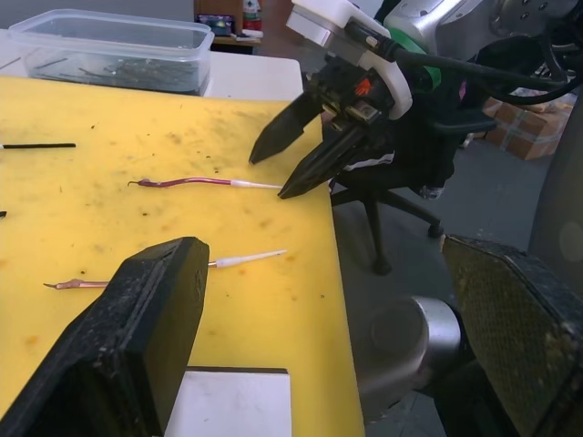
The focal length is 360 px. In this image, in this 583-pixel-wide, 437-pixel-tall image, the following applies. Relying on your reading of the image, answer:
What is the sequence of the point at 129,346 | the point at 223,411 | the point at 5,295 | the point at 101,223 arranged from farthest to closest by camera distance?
the point at 101,223
the point at 5,295
the point at 223,411
the point at 129,346

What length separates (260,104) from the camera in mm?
371

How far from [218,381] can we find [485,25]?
0.933ft

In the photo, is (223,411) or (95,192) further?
(95,192)

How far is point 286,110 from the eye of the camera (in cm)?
28.4

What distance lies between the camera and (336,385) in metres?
0.15

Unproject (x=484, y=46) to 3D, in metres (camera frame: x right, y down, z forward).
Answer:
(0.142, -0.130, 0.264)

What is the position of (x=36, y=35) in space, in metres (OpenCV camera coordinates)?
(-0.277, -0.200, 0.378)

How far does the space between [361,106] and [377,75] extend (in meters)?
0.02

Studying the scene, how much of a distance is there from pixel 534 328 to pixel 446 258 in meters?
0.04

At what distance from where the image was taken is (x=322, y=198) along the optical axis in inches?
9.78

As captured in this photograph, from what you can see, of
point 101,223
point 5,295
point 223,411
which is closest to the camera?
point 223,411

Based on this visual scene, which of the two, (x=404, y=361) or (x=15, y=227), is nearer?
(x=15, y=227)

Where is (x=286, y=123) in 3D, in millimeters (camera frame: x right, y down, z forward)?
(-6, -76, 280)

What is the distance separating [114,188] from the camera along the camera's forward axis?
0.791 ft

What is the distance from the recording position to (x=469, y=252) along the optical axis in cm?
8.7

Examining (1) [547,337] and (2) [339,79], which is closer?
(1) [547,337]

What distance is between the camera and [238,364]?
0.512 feet

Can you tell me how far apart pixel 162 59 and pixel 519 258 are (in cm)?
40.7

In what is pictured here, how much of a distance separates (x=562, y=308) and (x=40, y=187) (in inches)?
10.85

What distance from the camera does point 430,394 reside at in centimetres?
34.3

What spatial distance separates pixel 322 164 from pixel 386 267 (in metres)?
0.93

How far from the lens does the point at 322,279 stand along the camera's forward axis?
0.20 meters
